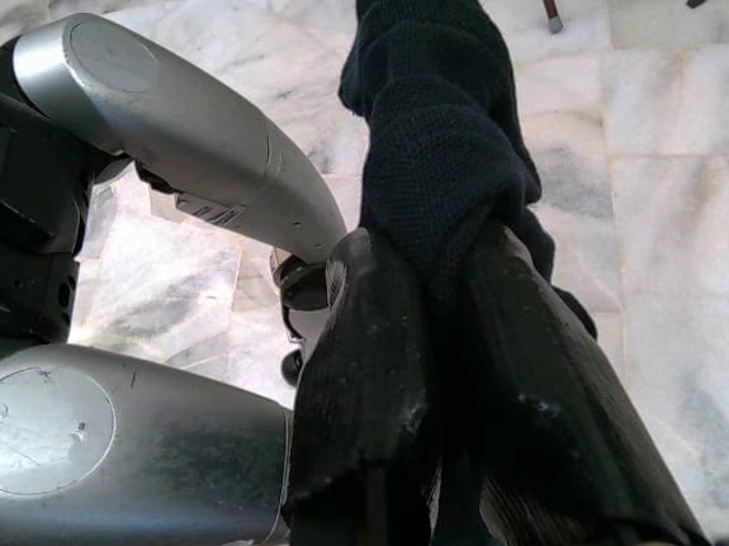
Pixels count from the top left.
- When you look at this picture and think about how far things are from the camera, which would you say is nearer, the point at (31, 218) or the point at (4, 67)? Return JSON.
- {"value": "point at (31, 218)"}
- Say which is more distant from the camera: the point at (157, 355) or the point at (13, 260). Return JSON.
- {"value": "point at (157, 355)"}
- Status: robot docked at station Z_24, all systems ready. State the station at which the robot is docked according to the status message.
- The robot is docked at station Z_24.
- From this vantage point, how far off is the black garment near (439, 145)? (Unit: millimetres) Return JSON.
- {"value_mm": 81}
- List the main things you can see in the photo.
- There are black gripper fingers, a dark knitted cloth, silver and black robot parts, and a marble-look tiled floor.
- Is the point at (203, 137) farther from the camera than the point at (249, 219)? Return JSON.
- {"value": false}
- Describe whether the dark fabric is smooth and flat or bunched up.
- Bunched up
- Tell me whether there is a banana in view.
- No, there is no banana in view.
